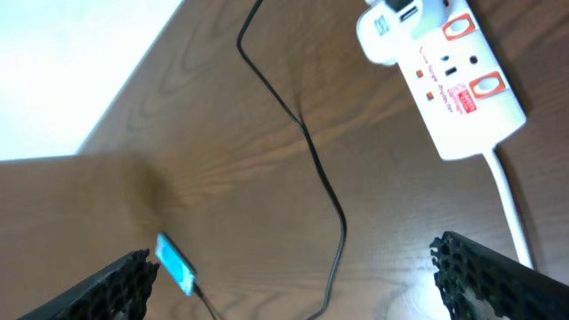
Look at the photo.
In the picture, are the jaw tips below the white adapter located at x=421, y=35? Yes.
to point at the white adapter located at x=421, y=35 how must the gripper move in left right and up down Go 11.0 cm to the right and 6.6 cm up.
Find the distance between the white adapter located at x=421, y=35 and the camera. Roughly 22.7 cm.
